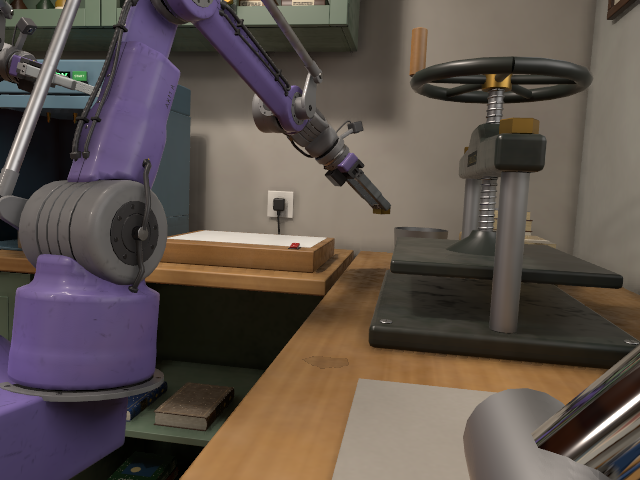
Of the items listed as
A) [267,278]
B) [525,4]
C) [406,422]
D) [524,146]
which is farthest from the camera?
[525,4]

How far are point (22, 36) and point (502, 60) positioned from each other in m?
0.902

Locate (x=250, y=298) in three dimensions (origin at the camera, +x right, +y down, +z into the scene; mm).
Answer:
(-225, 190, 1695)

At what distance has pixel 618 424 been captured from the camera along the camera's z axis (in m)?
0.078

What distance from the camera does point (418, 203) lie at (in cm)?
158.6

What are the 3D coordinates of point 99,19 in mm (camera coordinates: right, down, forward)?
(-603, -603, 1429)

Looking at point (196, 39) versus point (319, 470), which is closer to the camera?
point (319, 470)

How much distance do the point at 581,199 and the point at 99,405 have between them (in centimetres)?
136.4

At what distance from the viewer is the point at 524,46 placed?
1495 mm

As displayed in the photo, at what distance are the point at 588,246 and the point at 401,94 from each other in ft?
2.220

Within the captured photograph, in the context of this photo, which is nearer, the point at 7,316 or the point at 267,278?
the point at 267,278

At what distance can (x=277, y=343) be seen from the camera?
5.557 feet

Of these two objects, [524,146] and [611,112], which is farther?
[611,112]

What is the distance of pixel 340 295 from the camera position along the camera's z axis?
938 mm

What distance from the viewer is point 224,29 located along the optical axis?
2.401ft

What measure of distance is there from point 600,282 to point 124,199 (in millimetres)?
558

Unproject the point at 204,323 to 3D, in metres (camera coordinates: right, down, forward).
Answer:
(-0.382, 0.276, 1.730)

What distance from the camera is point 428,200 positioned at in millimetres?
1581

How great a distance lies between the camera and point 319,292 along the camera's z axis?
1.088 metres

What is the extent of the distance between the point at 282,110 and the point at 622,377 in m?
0.871

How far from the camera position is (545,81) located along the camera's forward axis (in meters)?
0.758

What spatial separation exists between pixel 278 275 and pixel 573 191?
93.6 cm

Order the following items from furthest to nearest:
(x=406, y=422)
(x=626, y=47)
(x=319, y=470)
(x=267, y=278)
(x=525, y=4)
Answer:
(x=525, y=4)
(x=626, y=47)
(x=267, y=278)
(x=406, y=422)
(x=319, y=470)
